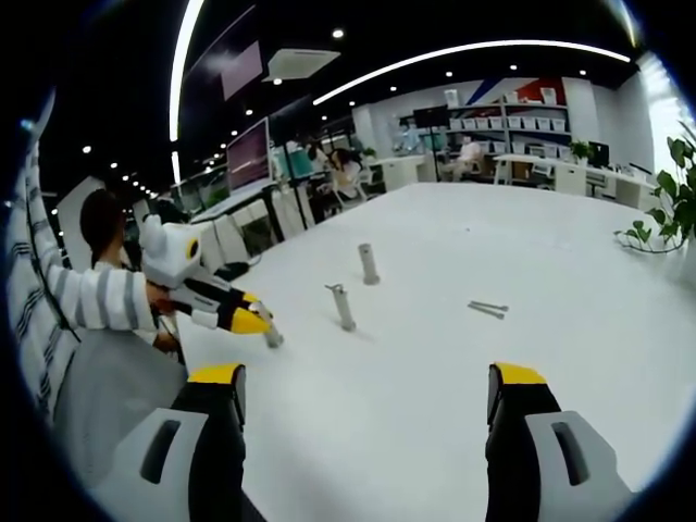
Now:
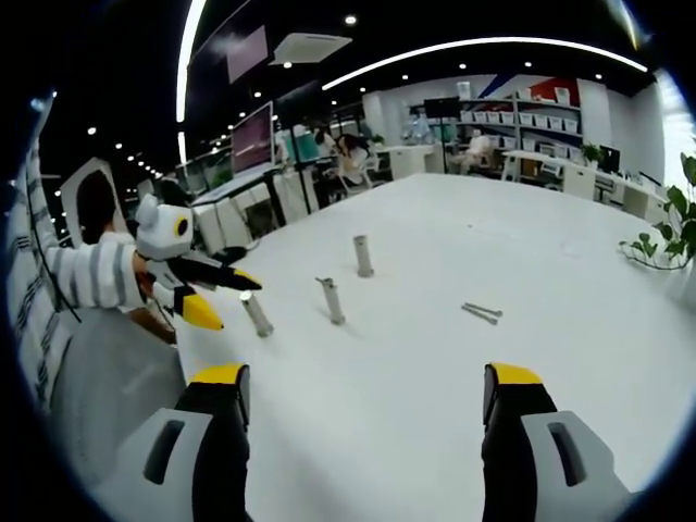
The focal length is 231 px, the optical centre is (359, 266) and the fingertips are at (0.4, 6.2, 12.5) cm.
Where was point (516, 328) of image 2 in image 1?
[520, 323]
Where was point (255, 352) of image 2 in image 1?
[266, 363]
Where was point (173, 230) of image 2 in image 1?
[185, 253]
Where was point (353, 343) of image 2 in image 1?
[363, 348]
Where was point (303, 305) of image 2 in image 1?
[314, 313]
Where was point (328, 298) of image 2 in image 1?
[339, 304]
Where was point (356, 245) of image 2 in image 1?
[361, 253]
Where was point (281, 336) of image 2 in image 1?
[292, 345]
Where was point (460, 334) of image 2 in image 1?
[468, 331]
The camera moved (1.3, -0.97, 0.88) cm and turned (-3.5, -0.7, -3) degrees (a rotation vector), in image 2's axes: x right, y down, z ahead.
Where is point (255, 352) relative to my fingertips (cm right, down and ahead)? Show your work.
In image 1: (266, 363)
Lens distortion: too large to triangulate
Depth by eye ≈ 25.9 cm
Right of the camera ≈ -13.3 cm
Down from the camera ≈ 11.1 cm
Offset = (right, down, depth) - fingertips = (-13.3, 11.1, 25.9) - (0.4, 6.2, 12.5) = (-13.7, 4.9, 13.4) cm
Between the fingers? no
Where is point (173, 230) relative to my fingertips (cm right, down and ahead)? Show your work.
In image 1: (185, 253)
Lens distortion: too large to triangulate
Depth by eye ≈ 20.8 cm
Right of the camera ≈ -22.3 cm
Down from the camera ≈ -4.3 cm
Offset = (right, down, depth) - fingertips = (-22.3, -4.3, 20.8) - (0.4, 6.2, 12.5) = (-22.7, -10.5, 8.3) cm
Between the fingers? no
